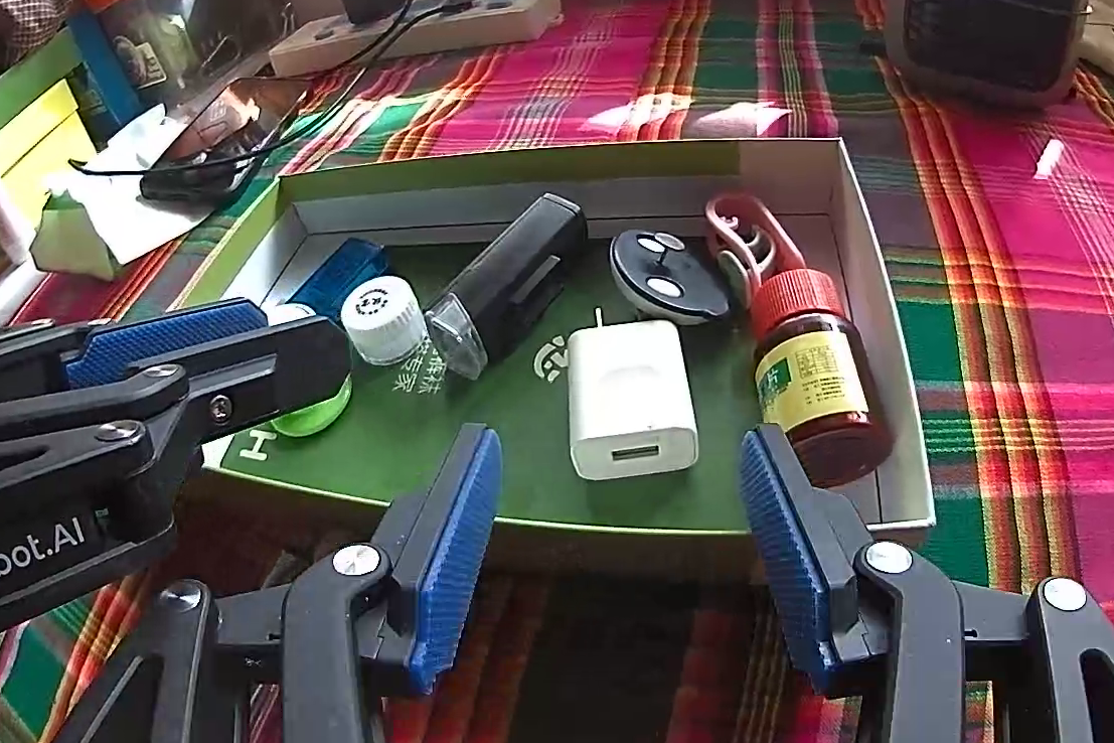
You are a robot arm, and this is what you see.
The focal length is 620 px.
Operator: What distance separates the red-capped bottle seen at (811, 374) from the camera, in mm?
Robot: Around 146 mm
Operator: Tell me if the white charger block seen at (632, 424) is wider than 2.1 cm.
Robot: Yep
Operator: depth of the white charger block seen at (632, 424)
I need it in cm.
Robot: Around 15.4 cm
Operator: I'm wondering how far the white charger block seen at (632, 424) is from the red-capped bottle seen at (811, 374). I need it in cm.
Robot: Around 4.7 cm
